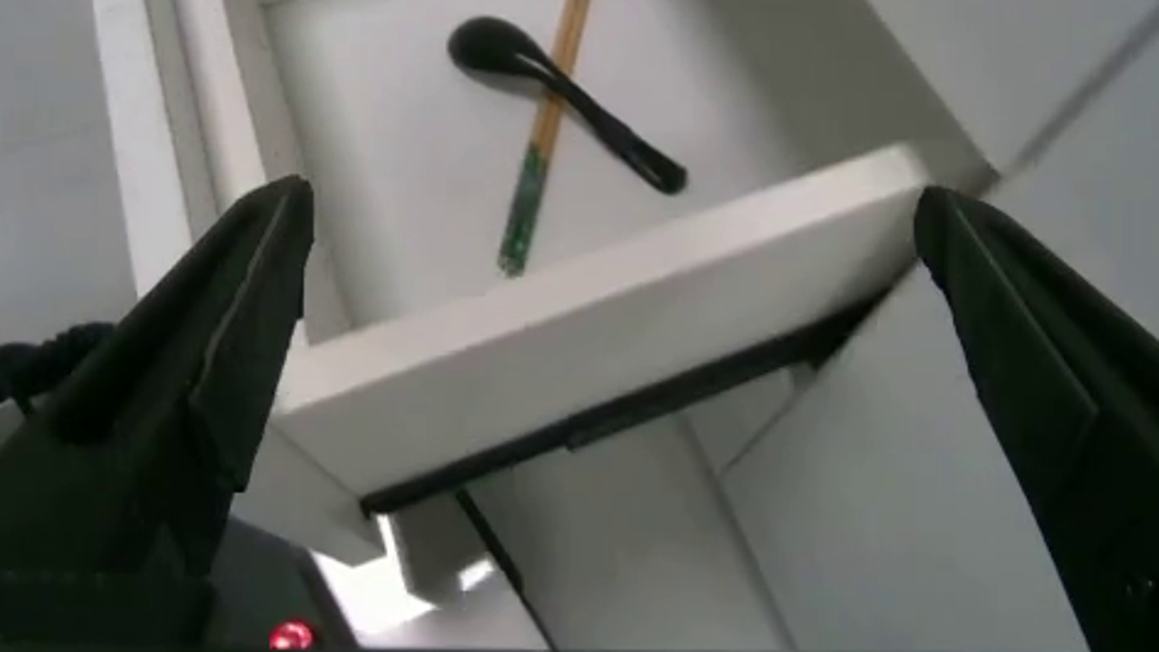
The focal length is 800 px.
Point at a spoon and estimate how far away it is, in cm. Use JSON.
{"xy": [496, 47], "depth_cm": 47.7}
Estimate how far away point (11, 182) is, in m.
0.909
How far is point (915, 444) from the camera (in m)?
0.347
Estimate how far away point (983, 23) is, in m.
0.245
